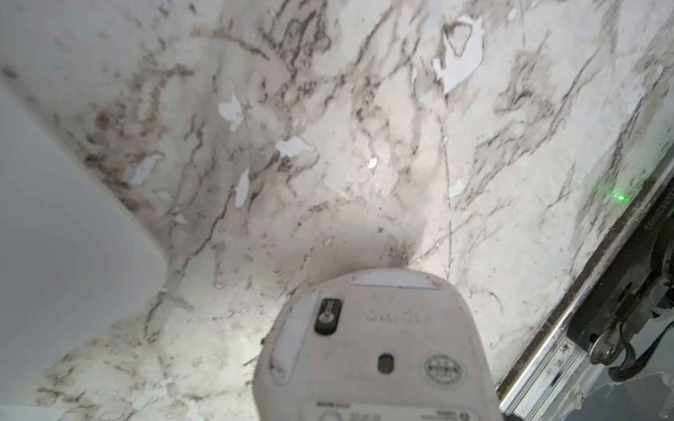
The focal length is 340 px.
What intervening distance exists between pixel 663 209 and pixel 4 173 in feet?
0.983

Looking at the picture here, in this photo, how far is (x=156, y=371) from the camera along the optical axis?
0.417 feet

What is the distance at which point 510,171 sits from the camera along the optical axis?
0.149 metres

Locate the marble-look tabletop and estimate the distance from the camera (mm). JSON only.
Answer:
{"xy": [372, 114], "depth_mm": 122}

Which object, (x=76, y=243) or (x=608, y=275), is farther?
(x=608, y=275)

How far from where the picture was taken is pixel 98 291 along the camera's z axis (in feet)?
0.354

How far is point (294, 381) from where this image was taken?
0.076m

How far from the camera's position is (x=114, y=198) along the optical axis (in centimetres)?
10.2

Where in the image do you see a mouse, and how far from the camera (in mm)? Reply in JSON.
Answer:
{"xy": [387, 404], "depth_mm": 68}

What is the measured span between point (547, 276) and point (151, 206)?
0.643 ft

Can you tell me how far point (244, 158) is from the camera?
114mm

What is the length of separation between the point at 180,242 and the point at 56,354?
4.5cm

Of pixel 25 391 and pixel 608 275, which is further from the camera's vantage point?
pixel 608 275

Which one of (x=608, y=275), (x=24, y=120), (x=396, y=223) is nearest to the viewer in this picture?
(x=24, y=120)

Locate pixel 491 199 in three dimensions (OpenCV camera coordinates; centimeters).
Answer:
(7.3, -0.5, 15.1)

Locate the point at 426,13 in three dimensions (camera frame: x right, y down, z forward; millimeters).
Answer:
(31, -62, 117)

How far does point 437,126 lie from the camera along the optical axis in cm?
13.1

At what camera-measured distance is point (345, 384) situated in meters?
0.073

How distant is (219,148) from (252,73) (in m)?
0.023
